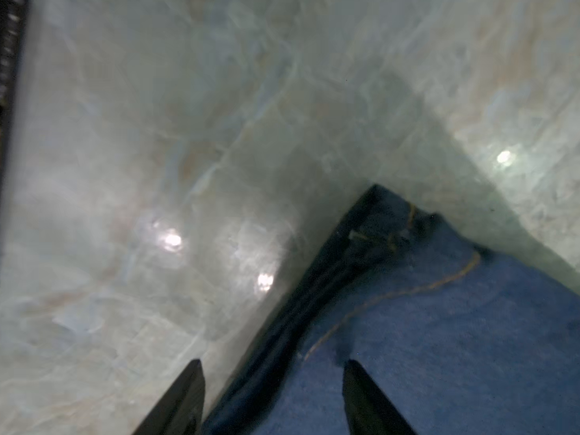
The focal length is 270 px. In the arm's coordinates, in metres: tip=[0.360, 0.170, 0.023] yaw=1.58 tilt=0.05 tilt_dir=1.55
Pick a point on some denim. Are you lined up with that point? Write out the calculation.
Denim: at (503, 365)
Where the gripper would land: (268, 345)
Gap right in the picture ≈ 0.103 m
Gap up in the picture ≈ -0.016 m
Picture right, in the arm's axes = (cos(yaw), sin(yaw)) = (cos(1.58), sin(1.58)) = (-0.009, 1.000)
Picture up, in the arm's axes = (-sin(yaw), cos(yaw)) = (-1.000, -0.009)
Move = gap right · picture right + gap up · picture up = 0.103 · (-0.009, 1.000) + (-0.016) · (-1.000, -0.009) = (0.015, 0.103) m
New position = tip + move = (0.360, 0.170) + (0.015, 0.103) = (0.375, 0.273) m
Distance to move = √(0.015² + 0.103²) = 0.104 m
Lined up (within 0.02 m)? 0.104 ≥ 0.02, so no
